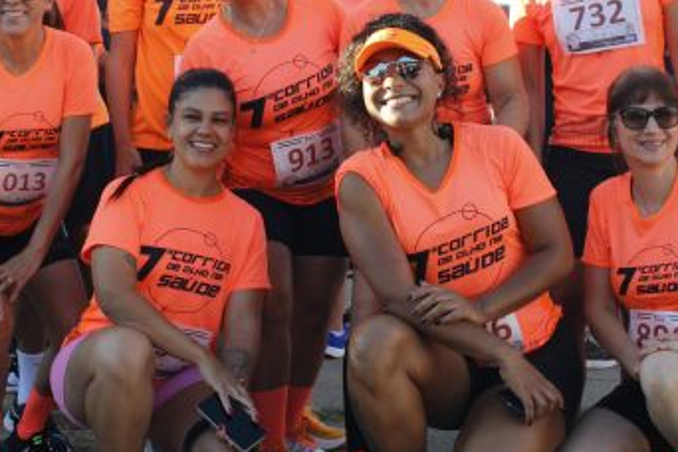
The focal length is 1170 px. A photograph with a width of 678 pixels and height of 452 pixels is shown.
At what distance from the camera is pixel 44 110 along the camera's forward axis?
362cm

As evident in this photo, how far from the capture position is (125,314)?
3.24m

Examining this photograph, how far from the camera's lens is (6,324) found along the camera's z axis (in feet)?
11.3

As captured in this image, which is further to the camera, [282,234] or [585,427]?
[282,234]

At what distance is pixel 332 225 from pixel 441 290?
0.79m

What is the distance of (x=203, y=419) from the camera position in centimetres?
331

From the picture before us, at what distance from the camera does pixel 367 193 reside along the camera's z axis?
321 centimetres

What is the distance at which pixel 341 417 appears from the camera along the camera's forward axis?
14.9 ft

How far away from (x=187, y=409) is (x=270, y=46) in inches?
45.7

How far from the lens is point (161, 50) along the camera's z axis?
14.3ft

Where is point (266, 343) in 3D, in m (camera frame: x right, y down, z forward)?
(-0.23, 0.37, 3.67)

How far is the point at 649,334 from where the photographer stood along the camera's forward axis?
10.8 ft

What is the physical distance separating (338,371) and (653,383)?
257cm

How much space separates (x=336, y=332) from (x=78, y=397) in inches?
111

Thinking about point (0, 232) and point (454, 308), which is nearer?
point (454, 308)

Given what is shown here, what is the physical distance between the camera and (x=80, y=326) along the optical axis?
11.4 ft

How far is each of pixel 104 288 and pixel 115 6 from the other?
4.79 feet

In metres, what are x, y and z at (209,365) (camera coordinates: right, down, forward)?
(-0.35, 0.38, 3.21)

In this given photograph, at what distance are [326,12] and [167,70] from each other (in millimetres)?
801

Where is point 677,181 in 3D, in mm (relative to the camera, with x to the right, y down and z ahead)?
(954, -127, 3315)
